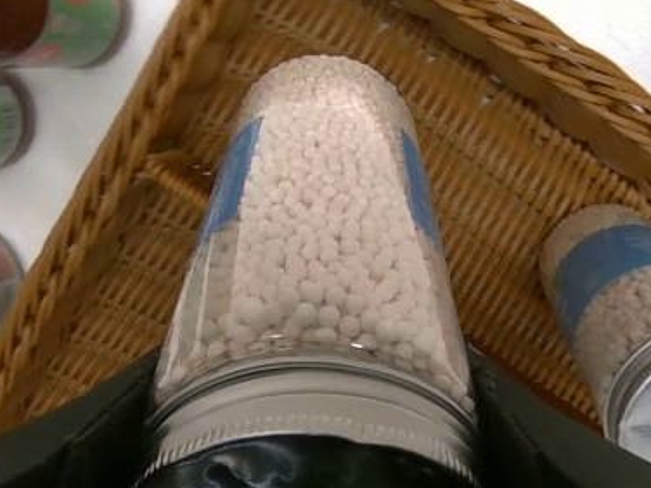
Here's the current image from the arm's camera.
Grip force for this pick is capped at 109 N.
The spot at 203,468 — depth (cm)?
8.3
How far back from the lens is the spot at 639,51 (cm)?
30.3
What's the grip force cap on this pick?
109 N
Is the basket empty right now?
no, it isn't
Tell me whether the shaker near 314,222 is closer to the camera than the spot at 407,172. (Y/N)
Y
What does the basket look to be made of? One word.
wicker
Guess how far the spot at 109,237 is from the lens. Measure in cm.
30.2
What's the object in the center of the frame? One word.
jar
